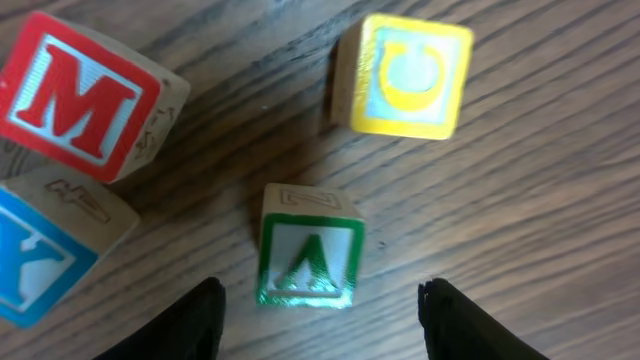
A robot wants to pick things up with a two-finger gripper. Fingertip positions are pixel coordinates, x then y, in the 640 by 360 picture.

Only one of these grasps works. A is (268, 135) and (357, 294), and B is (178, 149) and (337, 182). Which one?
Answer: A

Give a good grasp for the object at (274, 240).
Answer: [[227, 223], [374, 237]]

